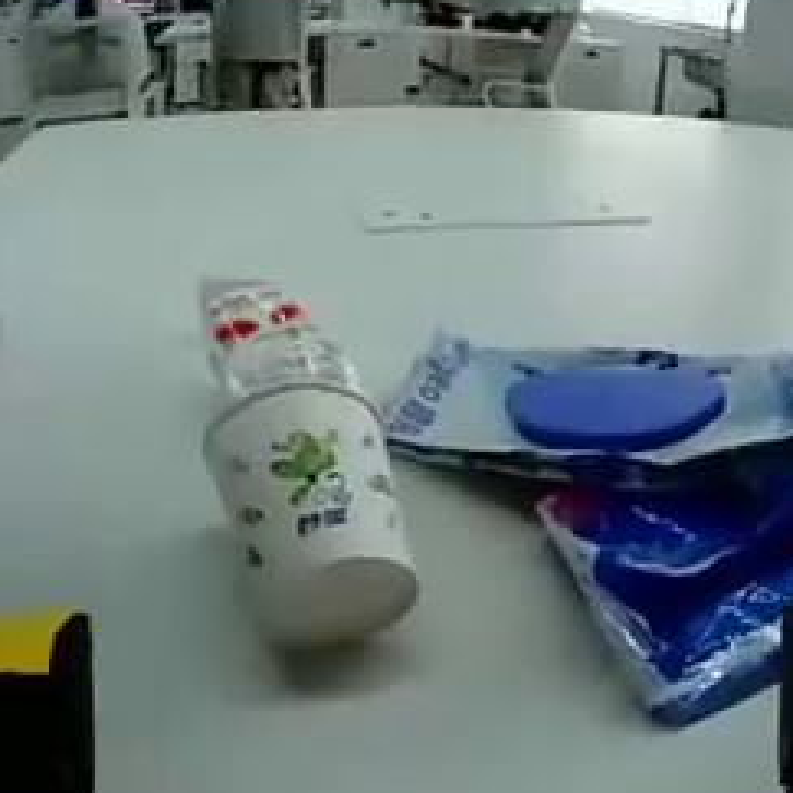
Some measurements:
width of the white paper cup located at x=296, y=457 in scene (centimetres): 5.3
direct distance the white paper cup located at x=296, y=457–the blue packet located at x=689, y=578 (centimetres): 14.6
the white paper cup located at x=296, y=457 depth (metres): 0.227
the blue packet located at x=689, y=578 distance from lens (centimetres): 22.3
